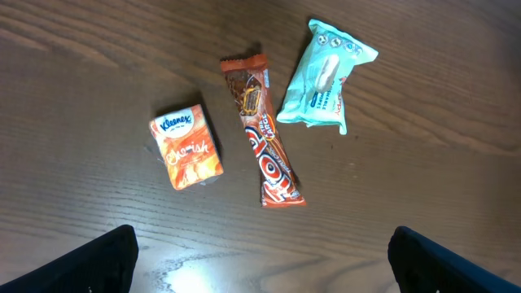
(1) Which direction and how far sideways to align the fingertips with the packet at <335, 52> in cm?
Solution: Should be 7.8 centimeters right.
(2) Looking at the wrist camera feed, what's the up/down separation between the packet at <335, 52> and the gripper's pointing line in cm?
Solution: Roughly 3.9 centimeters up.
(3) What is the depth gap between the gripper fingertips and the packet at <335, 52>, along the approach direction only in cm?
Solution: Approx. 22.8 centimeters.
